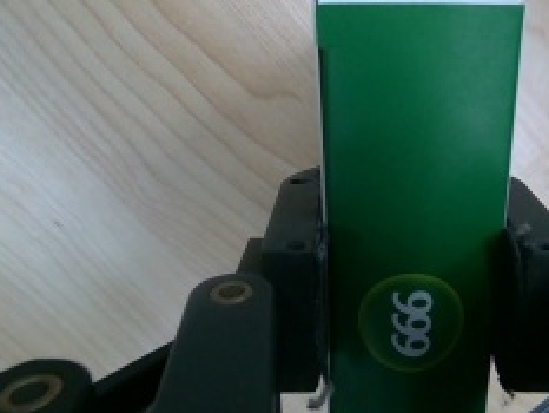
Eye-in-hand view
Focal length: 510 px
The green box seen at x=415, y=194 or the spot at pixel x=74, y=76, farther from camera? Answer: The spot at pixel x=74, y=76.
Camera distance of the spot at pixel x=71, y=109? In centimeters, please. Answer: 21.7 centimeters.
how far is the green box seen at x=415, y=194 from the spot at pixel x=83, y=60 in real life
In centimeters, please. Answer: 17.1 centimeters.
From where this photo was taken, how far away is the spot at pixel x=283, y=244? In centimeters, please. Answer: 8.3 centimeters.
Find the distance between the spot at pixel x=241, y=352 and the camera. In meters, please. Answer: 0.065 meters.
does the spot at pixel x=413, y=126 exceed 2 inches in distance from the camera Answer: Yes.
